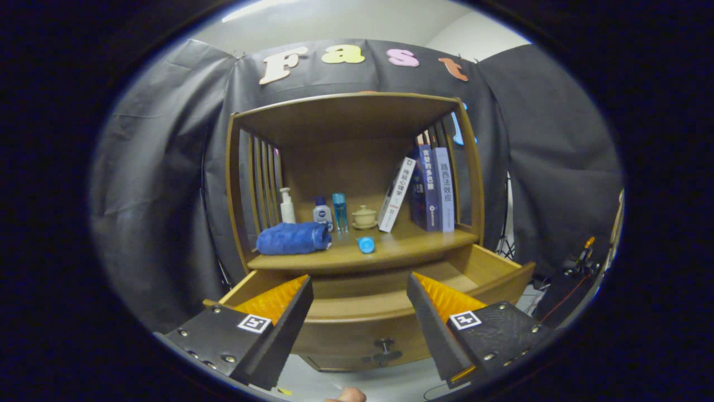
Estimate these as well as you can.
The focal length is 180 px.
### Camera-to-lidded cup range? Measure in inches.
22.8 in

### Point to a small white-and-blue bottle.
<322, 213>

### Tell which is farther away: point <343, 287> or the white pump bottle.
the white pump bottle

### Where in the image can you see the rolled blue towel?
<293, 238>

